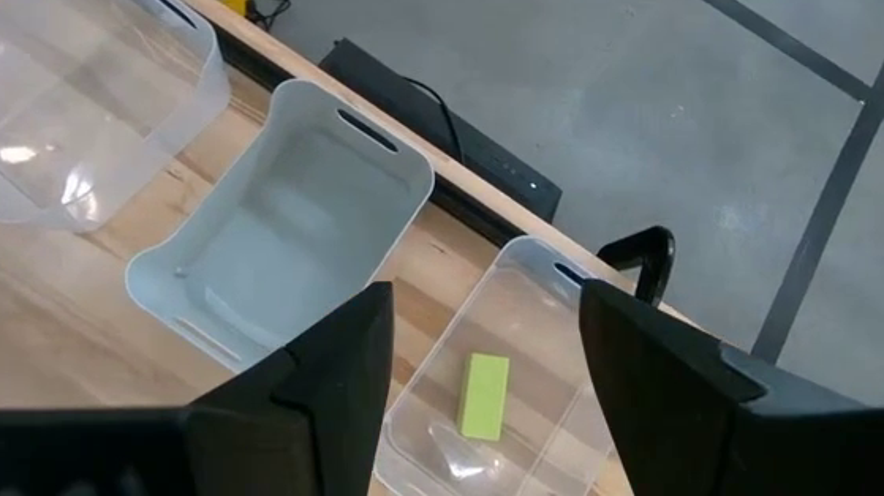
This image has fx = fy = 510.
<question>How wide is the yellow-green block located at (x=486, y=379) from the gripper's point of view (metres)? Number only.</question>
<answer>0.033</answer>
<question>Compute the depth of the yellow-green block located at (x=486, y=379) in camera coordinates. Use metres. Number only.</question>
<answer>0.390</answer>
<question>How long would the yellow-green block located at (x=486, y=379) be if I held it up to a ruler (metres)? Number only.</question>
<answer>0.059</answer>
